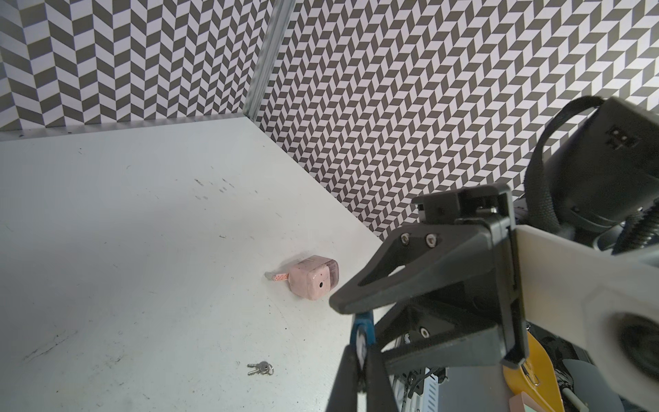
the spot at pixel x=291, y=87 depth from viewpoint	70.2 cm
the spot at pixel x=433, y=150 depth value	65.6 cm
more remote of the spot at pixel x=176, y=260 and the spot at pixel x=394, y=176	the spot at pixel x=394, y=176
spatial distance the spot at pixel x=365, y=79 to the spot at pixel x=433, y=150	26.2 cm
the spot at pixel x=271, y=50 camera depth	65.3 cm
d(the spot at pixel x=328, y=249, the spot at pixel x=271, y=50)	55.5 cm
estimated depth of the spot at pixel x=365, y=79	63.0 cm
